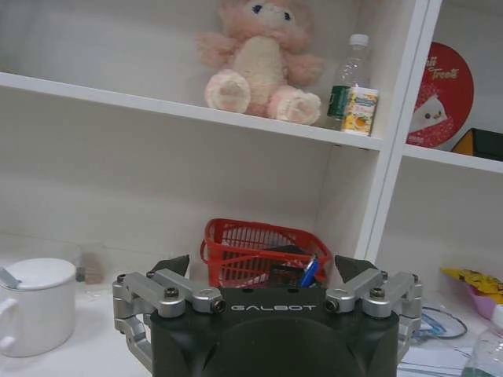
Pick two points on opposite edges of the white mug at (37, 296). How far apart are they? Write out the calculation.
True size ≈ 12.3 cm
Edge pixels: (37, 258), (37, 354)
Size in the image = 354 − 258 = 96 px
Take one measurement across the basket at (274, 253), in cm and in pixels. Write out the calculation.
True size ≈ 27.3 cm
Edge pixels: (200, 253), (330, 253)
Size in the image = 330 − 200 = 130 px
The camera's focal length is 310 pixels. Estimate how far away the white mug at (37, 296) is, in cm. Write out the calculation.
Depth = focal length × true size / size in the image = 310 × 12.3 / 96 = 39.7 cm
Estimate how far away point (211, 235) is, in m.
0.668
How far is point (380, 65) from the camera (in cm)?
52.4
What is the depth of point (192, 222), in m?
0.733
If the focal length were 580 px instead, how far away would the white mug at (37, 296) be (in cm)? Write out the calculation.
Depth = focal length × true size / size in the image = 580 × 12.3 / 96 = 74.3 cm
